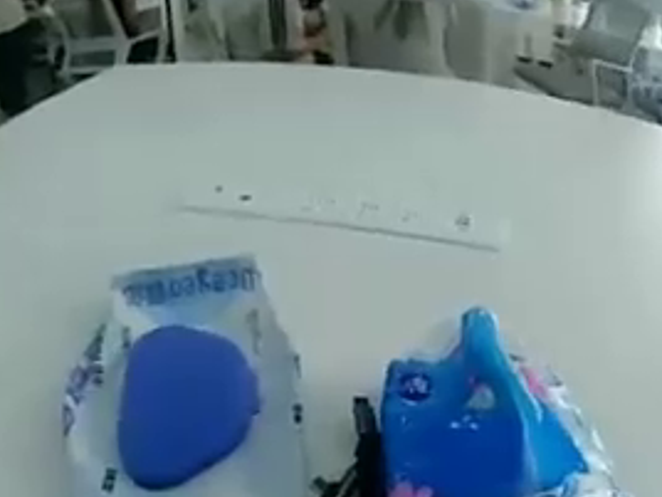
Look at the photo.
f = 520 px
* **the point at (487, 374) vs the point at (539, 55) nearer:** point at (487, 374)
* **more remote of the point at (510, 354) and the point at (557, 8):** point at (557, 8)
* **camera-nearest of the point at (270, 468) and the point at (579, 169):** point at (270, 468)
